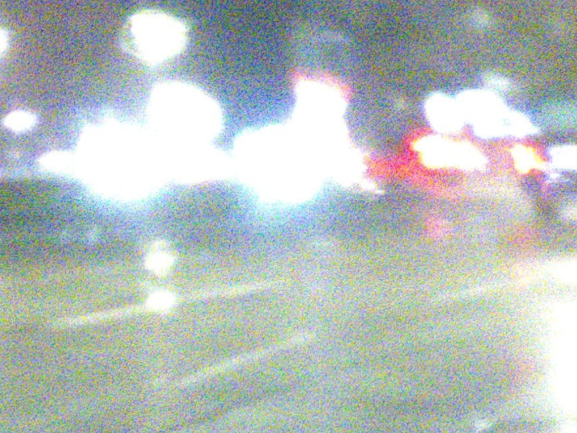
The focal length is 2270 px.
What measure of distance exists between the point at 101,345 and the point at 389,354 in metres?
1.98

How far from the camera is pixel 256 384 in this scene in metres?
13.4

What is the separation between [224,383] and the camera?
13.3m

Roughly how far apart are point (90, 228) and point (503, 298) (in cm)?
1065

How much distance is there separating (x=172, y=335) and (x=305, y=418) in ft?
14.5

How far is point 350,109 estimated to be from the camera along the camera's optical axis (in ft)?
149

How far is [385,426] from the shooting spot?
11466mm

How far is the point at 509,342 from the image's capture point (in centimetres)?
1573

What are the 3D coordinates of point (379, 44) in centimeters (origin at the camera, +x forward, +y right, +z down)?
(4535, 181, -341)

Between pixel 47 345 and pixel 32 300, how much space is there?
10.6ft

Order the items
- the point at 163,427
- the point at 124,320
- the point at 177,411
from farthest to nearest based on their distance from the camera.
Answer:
the point at 124,320 → the point at 177,411 → the point at 163,427

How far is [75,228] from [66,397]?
15.9 m

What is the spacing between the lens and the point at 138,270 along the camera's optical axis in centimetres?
2161

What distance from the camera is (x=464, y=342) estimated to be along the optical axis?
15.5 metres

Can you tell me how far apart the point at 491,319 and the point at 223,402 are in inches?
200

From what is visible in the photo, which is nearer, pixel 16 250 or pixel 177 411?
pixel 177 411

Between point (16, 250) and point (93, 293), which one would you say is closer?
point (93, 293)

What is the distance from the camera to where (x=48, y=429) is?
11208mm

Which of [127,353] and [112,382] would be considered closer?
[112,382]

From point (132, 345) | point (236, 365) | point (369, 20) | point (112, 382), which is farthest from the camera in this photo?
point (369, 20)

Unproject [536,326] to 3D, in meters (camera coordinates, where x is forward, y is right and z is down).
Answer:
(16.81, 1.84, 0.81)

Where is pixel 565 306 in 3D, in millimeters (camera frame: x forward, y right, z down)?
(18277, 2234, 715)

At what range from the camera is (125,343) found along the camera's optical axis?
50.4ft
